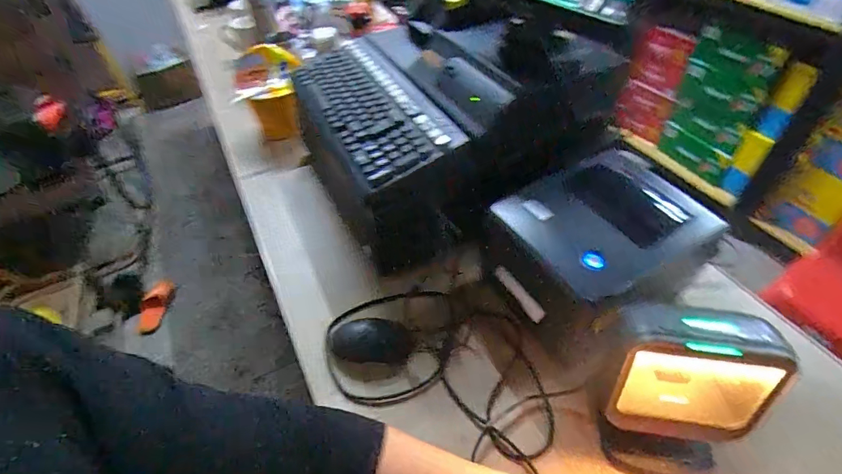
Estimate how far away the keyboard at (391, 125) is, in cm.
68.2
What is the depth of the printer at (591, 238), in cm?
57.3
